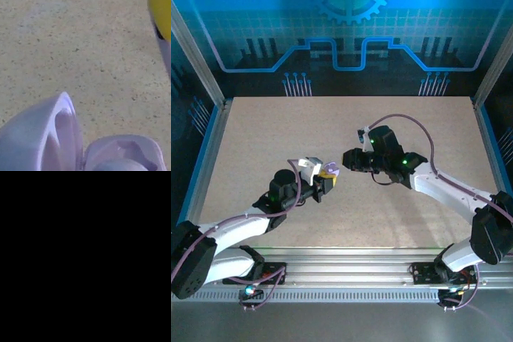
Depth estimate for the spot at [91, 30], please. Measure in millimetres. Number only. 470
Can you tell me which is farther away, the spot at [59, 122] or the spot at [23, 24]? spot at [23, 24]
Give the depth of the spot at [163, 47] relative to the camera. Measure in millimetres. Number only. 100
Taking the spot at [68, 107] as the closer one, how much farther is the spot at [99, 50] (millimetres)? Number only. 348
How far from the spot at [59, 122] is the spot at [68, 107] (millimetres)? Number only. 9
